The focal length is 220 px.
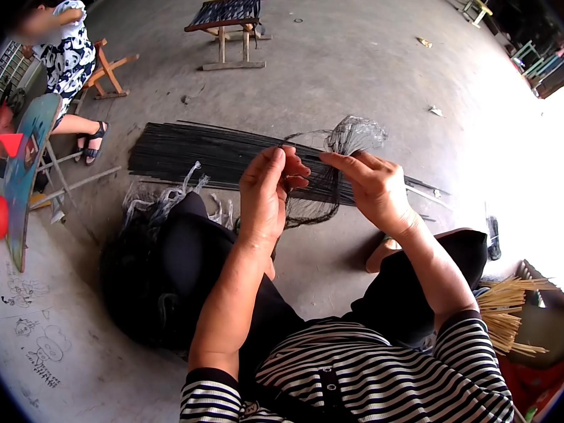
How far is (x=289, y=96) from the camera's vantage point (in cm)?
78.4

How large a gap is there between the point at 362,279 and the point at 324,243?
0.199 meters

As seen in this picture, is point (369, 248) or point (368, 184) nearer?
point (368, 184)

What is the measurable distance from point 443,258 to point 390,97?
86.0 cm

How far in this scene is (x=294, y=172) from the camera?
28.2 centimetres

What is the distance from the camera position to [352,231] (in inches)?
30.54

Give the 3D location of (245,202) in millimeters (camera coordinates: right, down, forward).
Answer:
(-46, -11, 271)

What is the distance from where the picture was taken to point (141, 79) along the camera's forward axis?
846mm

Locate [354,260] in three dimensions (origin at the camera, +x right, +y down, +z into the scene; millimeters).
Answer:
(255, 172, 726)

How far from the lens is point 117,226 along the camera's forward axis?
753 mm

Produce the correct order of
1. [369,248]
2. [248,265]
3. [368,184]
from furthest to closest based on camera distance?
1. [369,248]
2. [248,265]
3. [368,184]

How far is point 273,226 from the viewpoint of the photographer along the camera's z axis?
276 millimetres

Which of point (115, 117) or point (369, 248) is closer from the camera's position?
point (369, 248)

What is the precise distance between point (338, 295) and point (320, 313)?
90mm

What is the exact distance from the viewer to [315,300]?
704 millimetres

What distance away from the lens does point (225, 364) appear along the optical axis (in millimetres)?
254

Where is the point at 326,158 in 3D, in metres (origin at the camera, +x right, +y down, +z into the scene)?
(0.054, -0.064, 0.254)

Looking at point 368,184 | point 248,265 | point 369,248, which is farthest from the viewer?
point 369,248

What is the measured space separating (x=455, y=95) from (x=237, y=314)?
4.758ft

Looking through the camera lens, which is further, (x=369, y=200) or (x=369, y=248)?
(x=369, y=248)

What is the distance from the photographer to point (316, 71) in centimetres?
82.4

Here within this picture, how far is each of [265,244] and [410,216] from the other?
0.639 ft

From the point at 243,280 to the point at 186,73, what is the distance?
1038mm
